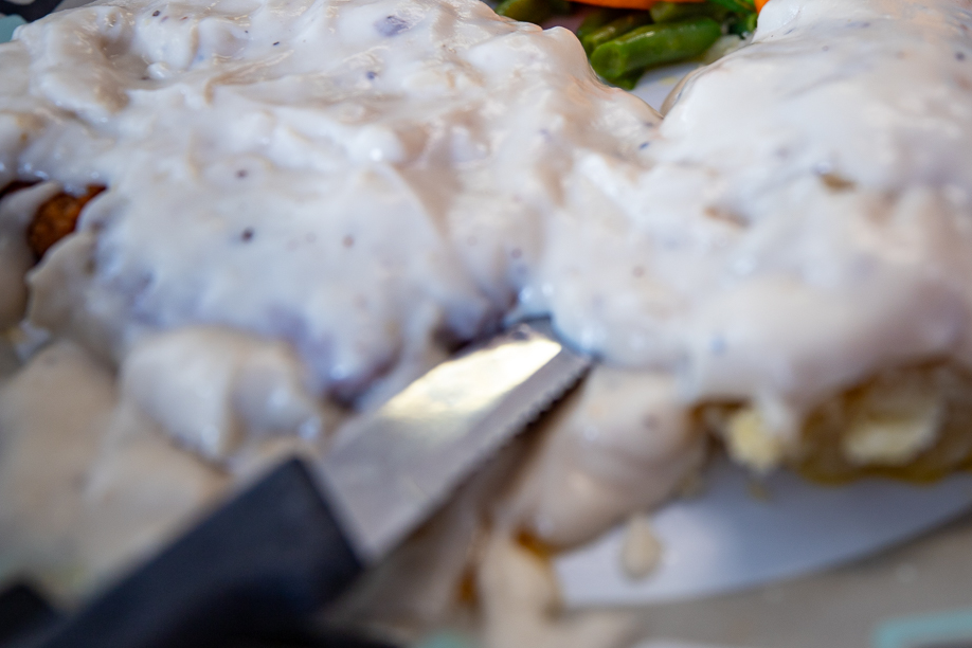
the metal knife blade at column 442, row 431 grasp width: 16 millimetres
object width the green bean at column 653, row 47: 9 millimetres
the metal knife blade at column 442, row 431 to the green bean at column 653, row 47 dist: 112 millimetres
closest between the metal knife blade at column 442, row 431 and the green bean at column 653, row 47: the metal knife blade
